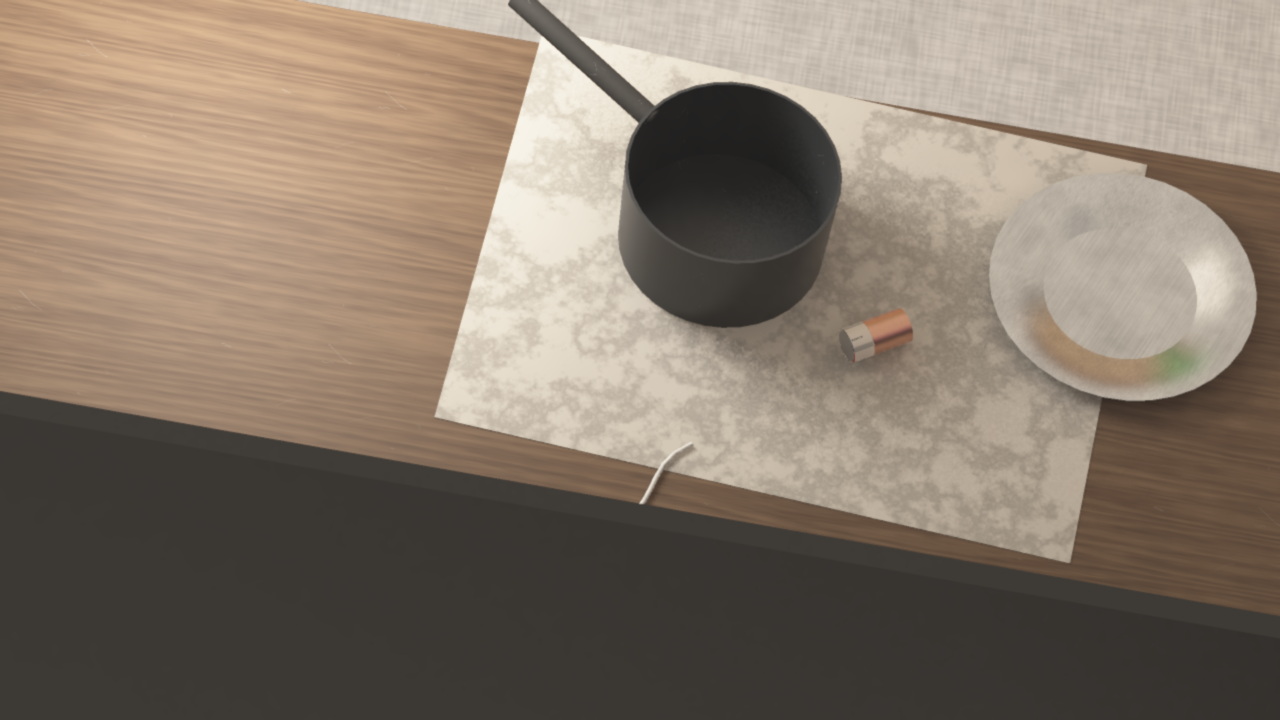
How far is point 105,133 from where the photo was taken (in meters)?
4.523

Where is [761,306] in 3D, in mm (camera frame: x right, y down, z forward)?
(112, -49, 4445)

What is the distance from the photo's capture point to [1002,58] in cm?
546.9

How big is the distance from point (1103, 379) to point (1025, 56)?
1.079 meters

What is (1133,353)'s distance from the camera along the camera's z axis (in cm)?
448.6

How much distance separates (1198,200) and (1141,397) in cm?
23.1

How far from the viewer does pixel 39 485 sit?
386.7cm

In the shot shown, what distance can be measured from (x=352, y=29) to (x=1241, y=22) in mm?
1329

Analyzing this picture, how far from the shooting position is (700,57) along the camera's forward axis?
5.435 m

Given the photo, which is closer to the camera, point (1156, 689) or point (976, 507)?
point (1156, 689)

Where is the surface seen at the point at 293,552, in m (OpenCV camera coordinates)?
(-0.279, 0.155, 3.896)

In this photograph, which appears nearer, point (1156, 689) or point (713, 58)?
point (1156, 689)

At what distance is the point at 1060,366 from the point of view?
14.627 ft

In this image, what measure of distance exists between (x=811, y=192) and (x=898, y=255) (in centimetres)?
10.1

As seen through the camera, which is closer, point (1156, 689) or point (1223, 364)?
point (1156, 689)

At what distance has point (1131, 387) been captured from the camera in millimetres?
4453

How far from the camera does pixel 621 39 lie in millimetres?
5438

